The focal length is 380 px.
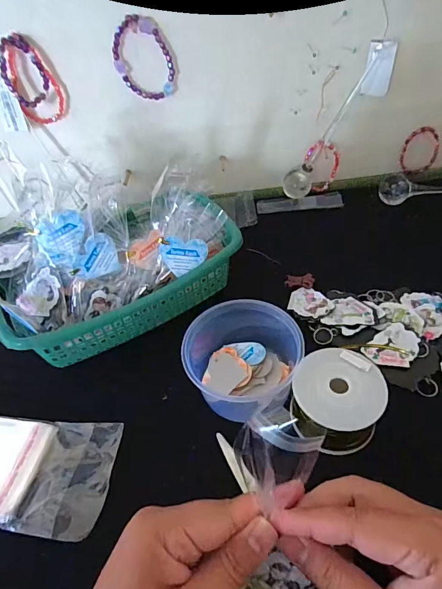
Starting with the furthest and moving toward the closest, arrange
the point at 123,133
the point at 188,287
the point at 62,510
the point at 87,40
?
the point at 123,133 → the point at 87,40 → the point at 188,287 → the point at 62,510

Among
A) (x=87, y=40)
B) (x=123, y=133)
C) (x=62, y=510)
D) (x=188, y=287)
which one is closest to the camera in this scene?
(x=62, y=510)

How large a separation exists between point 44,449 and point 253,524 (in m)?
0.198

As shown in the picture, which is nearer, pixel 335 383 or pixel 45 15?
pixel 335 383

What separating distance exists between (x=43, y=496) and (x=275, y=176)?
0.451 m

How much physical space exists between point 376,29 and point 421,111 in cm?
12.8

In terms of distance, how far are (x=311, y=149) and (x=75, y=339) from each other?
0.378 metres

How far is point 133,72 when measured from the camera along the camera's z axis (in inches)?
17.16

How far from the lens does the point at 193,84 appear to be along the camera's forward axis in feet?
1.503

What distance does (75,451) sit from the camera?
0.310m

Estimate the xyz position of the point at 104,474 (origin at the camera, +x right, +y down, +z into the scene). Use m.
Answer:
(-0.089, 0.138, 0.293)

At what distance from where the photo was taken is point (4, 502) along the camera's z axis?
0.291 meters

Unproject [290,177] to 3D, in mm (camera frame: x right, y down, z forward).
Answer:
(96, -161, 525)

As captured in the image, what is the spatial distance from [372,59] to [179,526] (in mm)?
496

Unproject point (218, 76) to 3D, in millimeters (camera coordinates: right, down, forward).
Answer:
(-2, -261, 457)

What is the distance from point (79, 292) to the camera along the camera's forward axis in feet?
1.180

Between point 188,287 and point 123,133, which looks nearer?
point 188,287

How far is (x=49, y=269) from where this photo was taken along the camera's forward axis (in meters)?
0.359

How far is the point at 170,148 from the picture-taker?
503mm

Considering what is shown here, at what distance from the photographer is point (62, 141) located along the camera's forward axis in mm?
489

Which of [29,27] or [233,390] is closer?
[233,390]

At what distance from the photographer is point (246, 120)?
1.614 feet

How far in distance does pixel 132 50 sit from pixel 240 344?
341 millimetres
